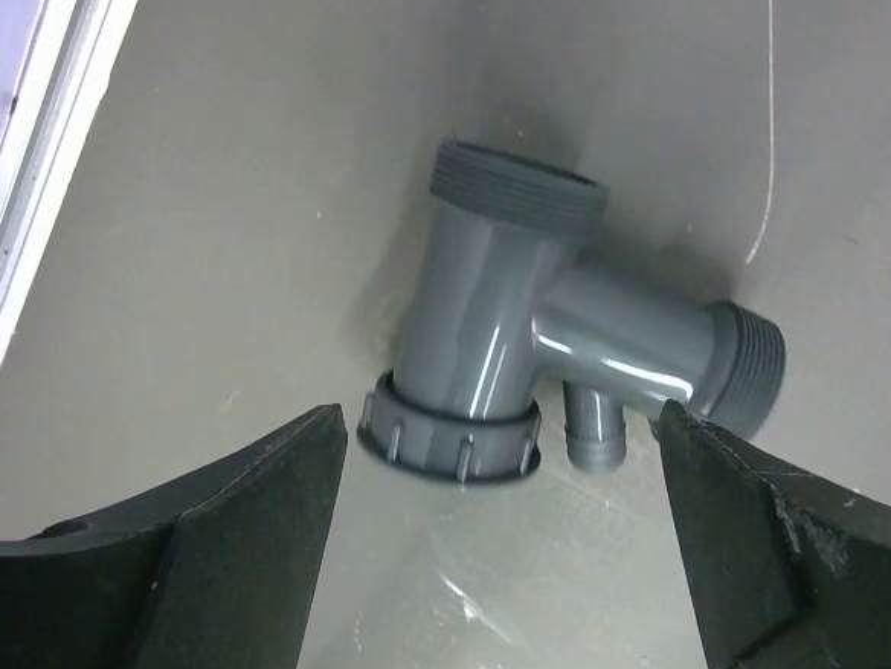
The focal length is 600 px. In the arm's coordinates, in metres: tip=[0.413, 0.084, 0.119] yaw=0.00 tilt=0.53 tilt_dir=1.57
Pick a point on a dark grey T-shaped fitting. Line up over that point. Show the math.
Dark grey T-shaped fitting: pixel (513, 304)
Spot straight below the gripper: (501, 358)
Offset right in the image ≈ 0.004 m
Offset up in the image ≈ 0.018 m
Image right, in the arm's axes = (cos(yaw), sin(yaw)) = (cos(0.00), sin(0.00)) = (1.000, 0.000)
Image up, in the arm's axes = (-sin(yaw), cos(yaw)) = (0.000, 1.000)
Move = offset right · image right + offset up · image up = 0.004 · (1.000, 0.000) + 0.018 · (0.000, 1.000) = (0.004, 0.018) m
Target = tip + move = (0.413, 0.084) + (0.004, 0.018) = (0.417, 0.102) m
Distance to move = √(0.004² + 0.018²) = 0.018 m
Lined up already (within 0.02 m)? 0.018 < 0.02, so yes
